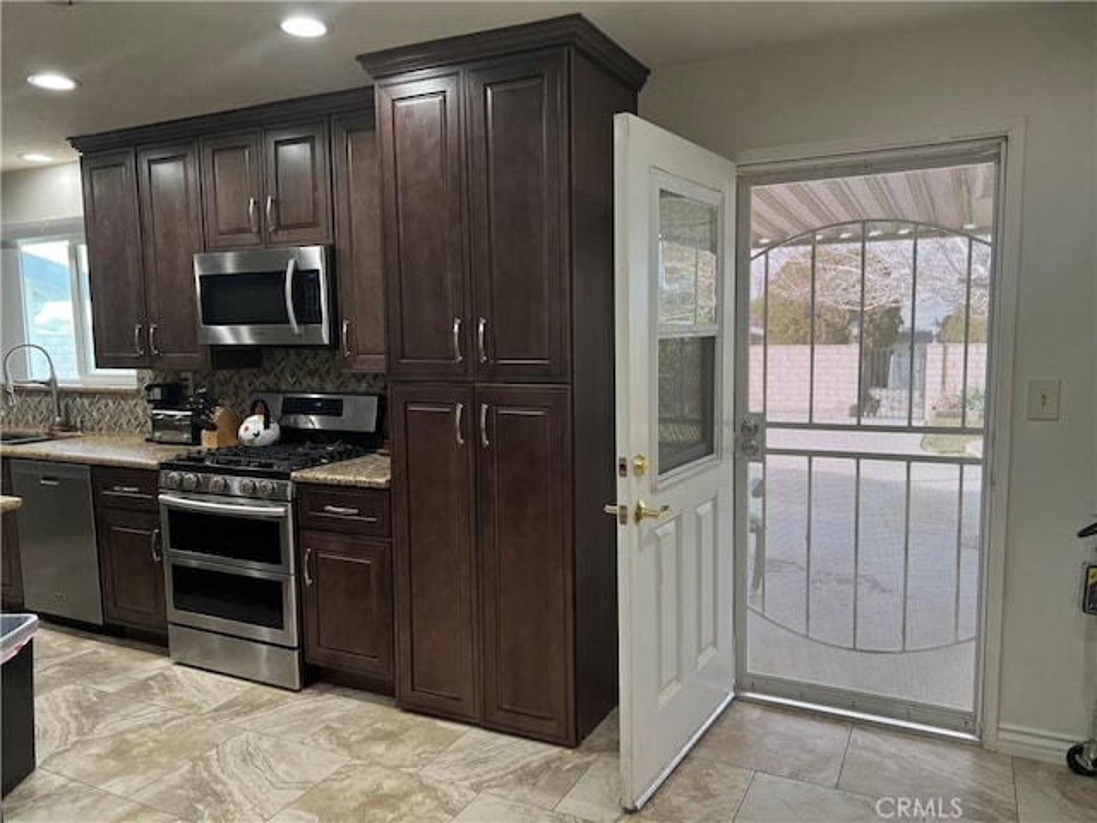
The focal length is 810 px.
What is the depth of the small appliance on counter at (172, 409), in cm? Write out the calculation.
Opposite edges: (173, 381), (173, 444)
Physical size: about 32.1 cm
Size in pixels = 444 - 381 = 63 px
Distance = focal length * physical size / size in pixels = 810 * 32.1 / 63 = 412.7 cm
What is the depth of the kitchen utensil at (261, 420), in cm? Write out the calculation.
Opposite edges: (259, 398), (259, 446)
Physical size: about 21.7 cm
Size in pixels = 446 - 398 = 48 px
Distance = focal length * physical size / size in pixels = 810 * 21.7 / 48 = 366.2 cm
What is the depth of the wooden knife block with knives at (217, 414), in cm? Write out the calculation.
Opposite edges: (207, 388), (207, 449)
Physical size: about 29.2 cm
Size in pixels = 449 - 388 = 61 px
Distance = focal length * physical size / size in pixels = 810 * 29.2 / 61 = 387.7 cm
